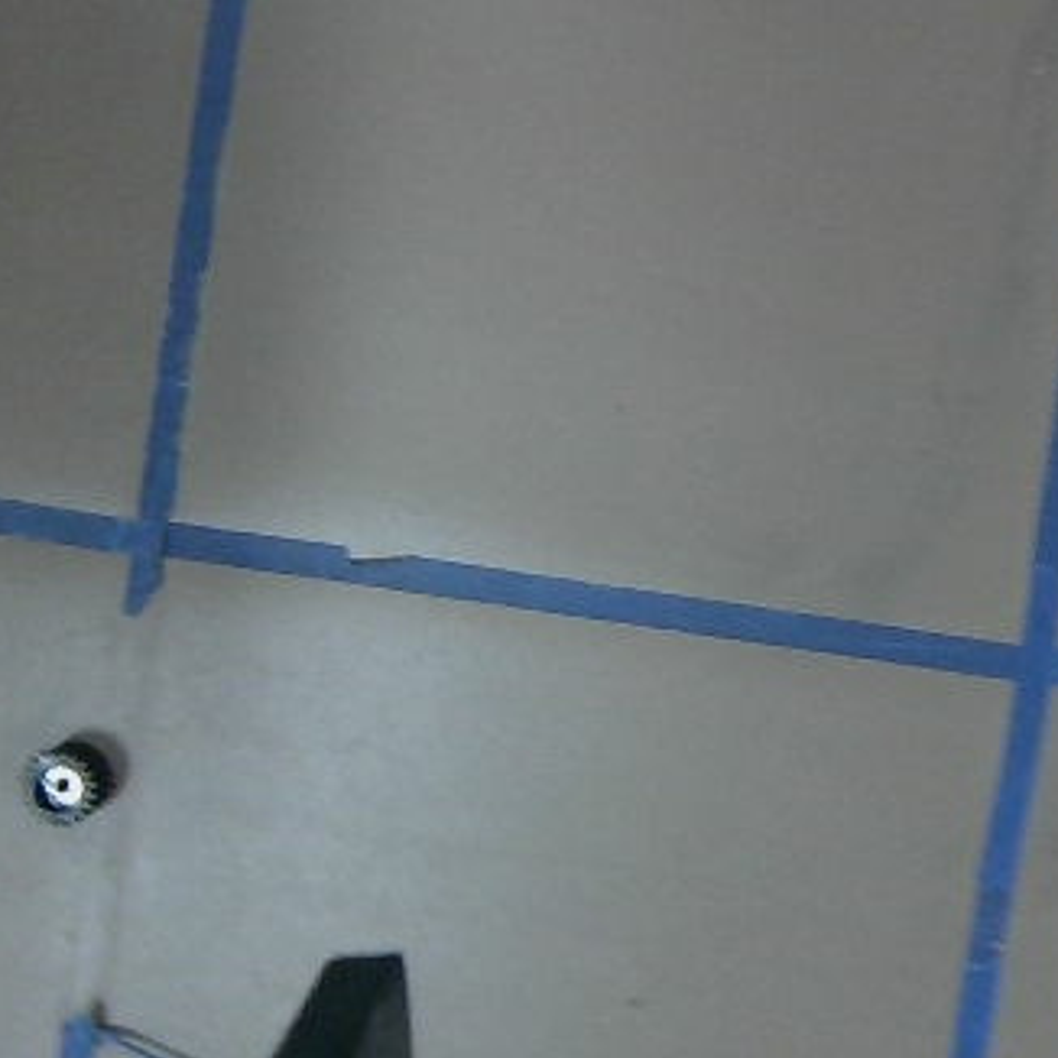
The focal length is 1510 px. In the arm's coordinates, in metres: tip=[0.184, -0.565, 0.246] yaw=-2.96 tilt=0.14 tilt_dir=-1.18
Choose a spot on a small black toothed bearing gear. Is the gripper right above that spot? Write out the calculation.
Small black toothed bearing gear: pixel (73, 777)
Going straight down, the gripper lands at: (822, 669)
Gap right in the image ≈ -0.207 m
Gap up in the image ≈ -0.026 m
Image right, in the arm's axes = (cos(yaw), sin(yaw)) = (cos(-2.96), sin(-2.96)) = (-0.984, -0.181)
Image up, in the arm's axes = (-sin(yaw), cos(yaw)) = (0.181, -0.984)
Move = gap right × image right + gap up × image up = -0.207 × (-0.984, -0.181) + (-0.026) × (0.181, -0.984) = (0.199, 0.063) m
New position = tip + move = (0.184, -0.565) + (0.199, 0.063) = (0.383, -0.502) m
Distance to move = √(0.199² + 0.063²) = 0.209 m
Lined up (within 0.02 m)? 0.209 ≥ 0.02, so no
